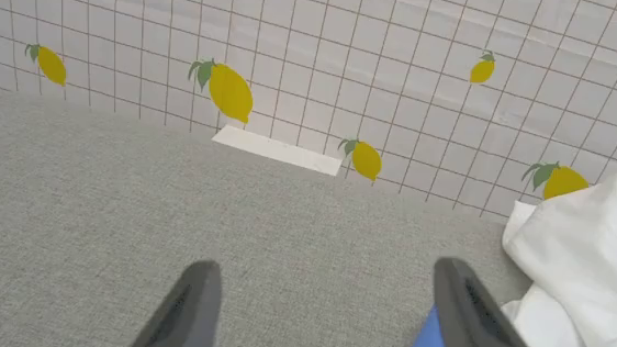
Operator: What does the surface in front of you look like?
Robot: A plain grey, fabric-like surface
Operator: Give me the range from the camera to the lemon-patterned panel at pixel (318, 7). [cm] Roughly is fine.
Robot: 86 centimetres
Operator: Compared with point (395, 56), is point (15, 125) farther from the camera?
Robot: no
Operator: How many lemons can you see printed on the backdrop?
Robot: There are five lemons.
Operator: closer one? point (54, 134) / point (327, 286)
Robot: point (327, 286)
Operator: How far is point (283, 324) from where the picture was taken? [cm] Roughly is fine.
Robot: 26 centimetres
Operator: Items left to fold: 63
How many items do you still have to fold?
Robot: 63 items
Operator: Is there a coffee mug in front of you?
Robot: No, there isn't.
